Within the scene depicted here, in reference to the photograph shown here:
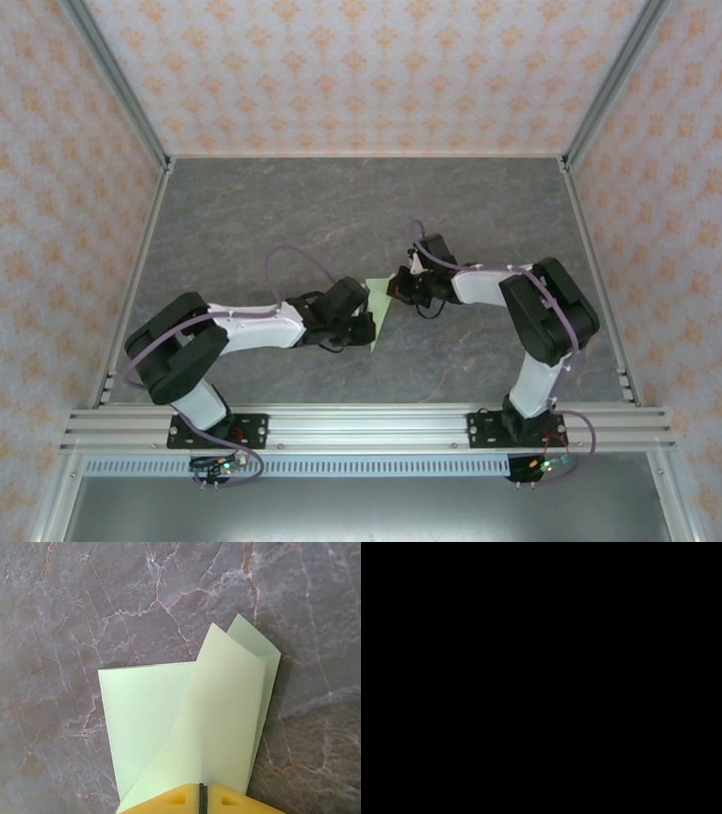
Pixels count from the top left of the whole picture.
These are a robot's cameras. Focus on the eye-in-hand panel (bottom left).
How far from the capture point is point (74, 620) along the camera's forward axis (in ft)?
0.430

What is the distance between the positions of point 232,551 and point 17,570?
0.422ft

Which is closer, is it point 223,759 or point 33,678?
point 223,759

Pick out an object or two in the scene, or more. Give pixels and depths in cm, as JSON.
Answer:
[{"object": "paper plane", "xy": [204, 708], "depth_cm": 8.7}]

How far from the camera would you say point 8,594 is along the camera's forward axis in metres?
0.176

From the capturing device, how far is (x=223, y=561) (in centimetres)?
7.5

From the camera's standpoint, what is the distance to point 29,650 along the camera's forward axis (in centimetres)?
17.1

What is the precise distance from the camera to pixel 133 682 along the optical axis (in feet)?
0.356

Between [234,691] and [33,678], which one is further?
[33,678]

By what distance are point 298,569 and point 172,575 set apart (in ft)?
0.122

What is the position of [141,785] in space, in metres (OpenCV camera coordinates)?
(-0.015, 0.040, 0.117)

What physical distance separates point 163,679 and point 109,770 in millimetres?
60

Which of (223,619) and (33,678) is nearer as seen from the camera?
(223,619)

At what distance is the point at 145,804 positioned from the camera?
77mm

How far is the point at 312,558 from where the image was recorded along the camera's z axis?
60 millimetres

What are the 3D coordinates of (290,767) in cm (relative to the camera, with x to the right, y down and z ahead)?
(2.6, 2.1, 7.2)

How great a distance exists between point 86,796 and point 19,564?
0.117m

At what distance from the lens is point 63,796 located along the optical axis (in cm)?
17.8
